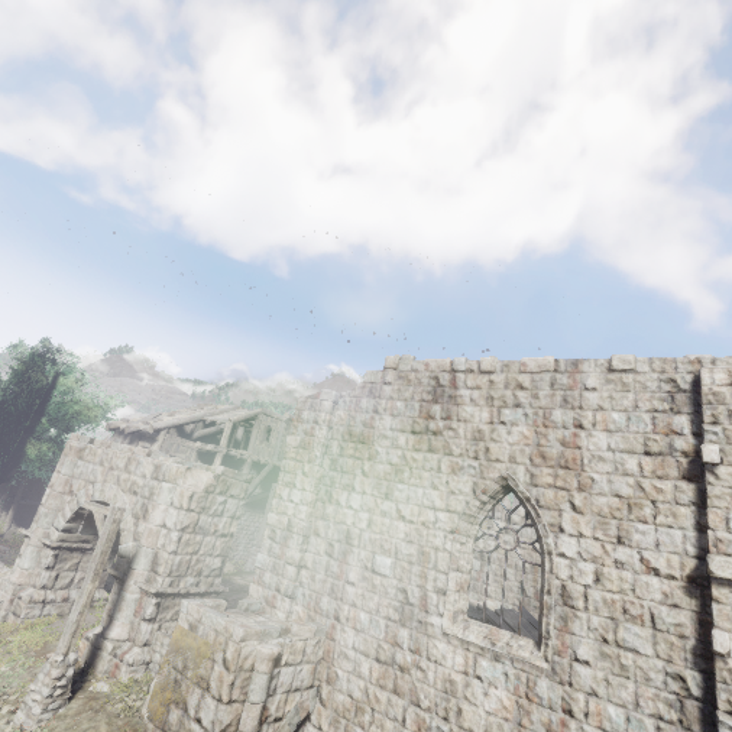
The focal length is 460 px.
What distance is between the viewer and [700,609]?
7737 millimetres

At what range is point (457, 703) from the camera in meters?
9.09

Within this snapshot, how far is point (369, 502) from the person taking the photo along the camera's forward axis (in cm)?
1164

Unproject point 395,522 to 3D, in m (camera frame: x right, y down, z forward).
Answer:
(0.69, 3.73, 11.11)

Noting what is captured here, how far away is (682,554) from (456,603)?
4295 millimetres

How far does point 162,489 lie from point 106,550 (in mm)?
2508

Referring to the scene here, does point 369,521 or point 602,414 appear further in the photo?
point 369,521

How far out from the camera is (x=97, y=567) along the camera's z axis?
12171mm

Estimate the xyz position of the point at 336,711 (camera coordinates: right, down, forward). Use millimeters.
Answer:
(-657, 7489, 10258)

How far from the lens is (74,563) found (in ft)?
55.4

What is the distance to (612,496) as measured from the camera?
8.95 metres

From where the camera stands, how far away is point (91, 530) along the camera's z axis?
17.2 m

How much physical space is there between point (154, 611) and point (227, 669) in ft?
19.2

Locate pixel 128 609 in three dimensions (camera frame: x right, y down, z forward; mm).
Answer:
(-6928, 7093, 13510)

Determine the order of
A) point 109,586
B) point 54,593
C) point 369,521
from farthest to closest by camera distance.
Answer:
1. point 109,586
2. point 54,593
3. point 369,521

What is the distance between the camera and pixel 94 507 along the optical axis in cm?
1302

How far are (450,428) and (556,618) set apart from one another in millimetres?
4259

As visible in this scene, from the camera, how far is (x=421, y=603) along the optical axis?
10150mm

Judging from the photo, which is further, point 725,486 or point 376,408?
point 376,408

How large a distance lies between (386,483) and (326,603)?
3171 millimetres

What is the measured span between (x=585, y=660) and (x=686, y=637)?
1661 millimetres

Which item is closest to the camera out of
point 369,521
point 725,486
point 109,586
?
point 725,486

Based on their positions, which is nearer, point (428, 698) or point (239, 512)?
point (428, 698)
